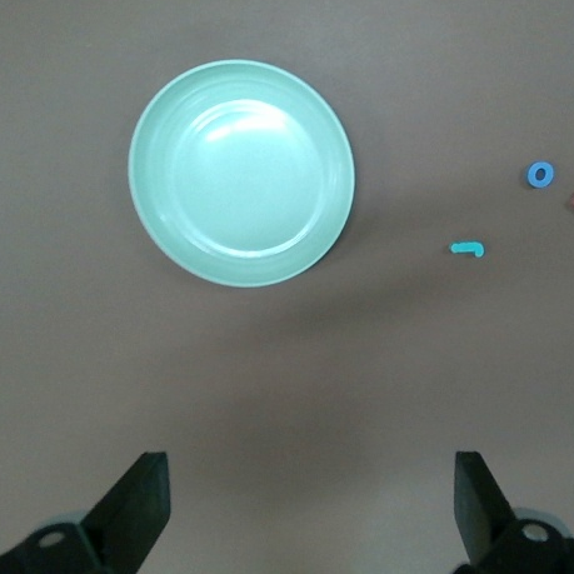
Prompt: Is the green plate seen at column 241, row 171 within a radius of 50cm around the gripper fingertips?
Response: Yes.

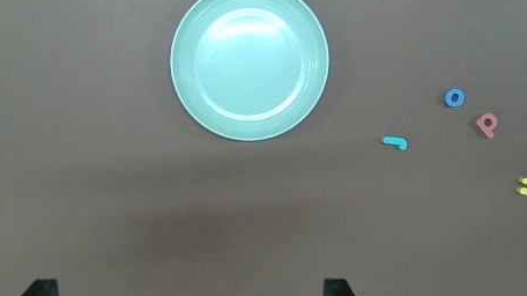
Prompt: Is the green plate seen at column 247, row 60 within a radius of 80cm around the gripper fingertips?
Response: Yes.

